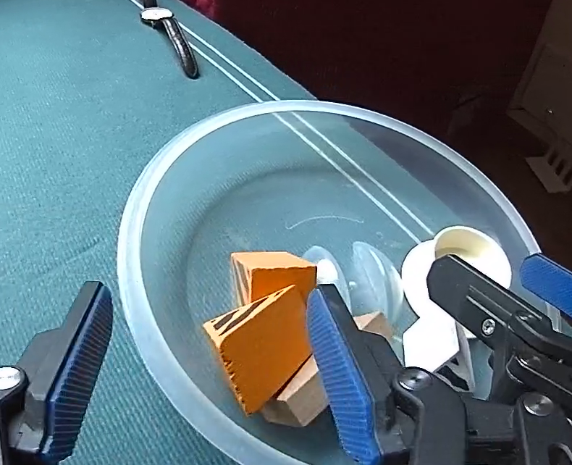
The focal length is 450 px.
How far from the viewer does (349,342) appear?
98 millimetres

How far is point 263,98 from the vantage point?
322 mm

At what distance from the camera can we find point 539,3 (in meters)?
1.24

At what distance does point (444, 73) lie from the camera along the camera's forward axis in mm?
895

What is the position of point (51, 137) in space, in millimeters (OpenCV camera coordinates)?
(-143, -57, 241)

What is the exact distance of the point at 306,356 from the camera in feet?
0.56

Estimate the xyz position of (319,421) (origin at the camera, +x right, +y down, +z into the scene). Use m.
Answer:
(0.017, 0.080, 0.176)

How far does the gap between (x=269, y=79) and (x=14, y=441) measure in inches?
12.75

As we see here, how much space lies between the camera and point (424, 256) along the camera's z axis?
0.760 feet

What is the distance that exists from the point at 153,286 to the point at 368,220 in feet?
0.46

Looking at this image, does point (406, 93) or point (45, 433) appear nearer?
point (45, 433)

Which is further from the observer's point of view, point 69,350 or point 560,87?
point 560,87

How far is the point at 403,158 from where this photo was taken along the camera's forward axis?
11.55 inches

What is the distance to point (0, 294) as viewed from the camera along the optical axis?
0.559 feet

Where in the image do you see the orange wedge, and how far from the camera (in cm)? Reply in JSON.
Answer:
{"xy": [261, 347], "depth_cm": 16.0}

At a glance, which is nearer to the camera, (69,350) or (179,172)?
(69,350)

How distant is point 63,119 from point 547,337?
282 millimetres

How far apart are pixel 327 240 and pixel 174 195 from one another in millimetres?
88

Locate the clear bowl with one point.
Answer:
(148, 191)

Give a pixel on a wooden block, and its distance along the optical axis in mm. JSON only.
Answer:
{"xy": [300, 398], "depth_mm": 157}

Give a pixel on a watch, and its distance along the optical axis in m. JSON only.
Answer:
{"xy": [170, 32], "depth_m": 0.329}
